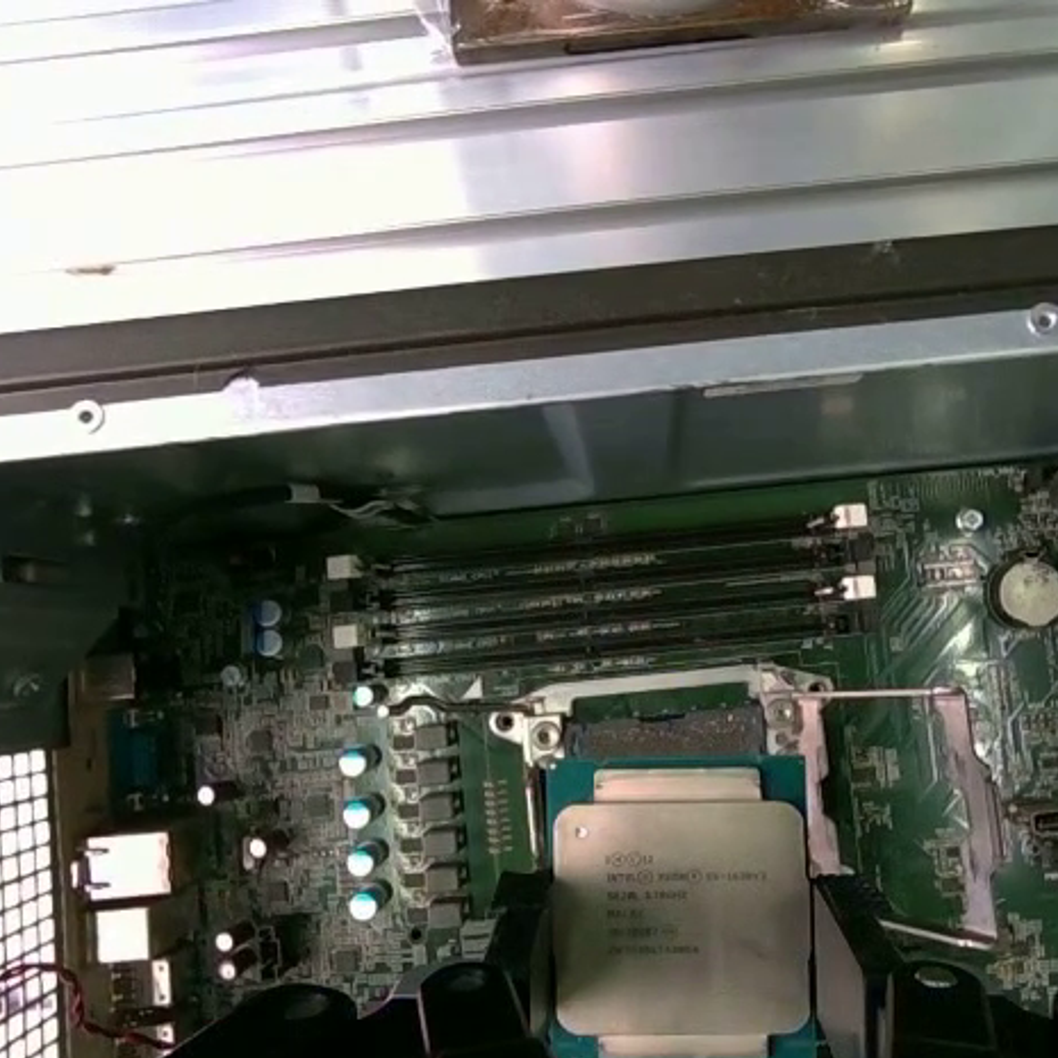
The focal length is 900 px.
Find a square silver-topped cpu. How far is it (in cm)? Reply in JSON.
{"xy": [683, 899], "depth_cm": 14.6}
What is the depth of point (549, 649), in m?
0.272
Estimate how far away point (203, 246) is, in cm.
30.3
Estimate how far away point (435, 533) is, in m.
0.277
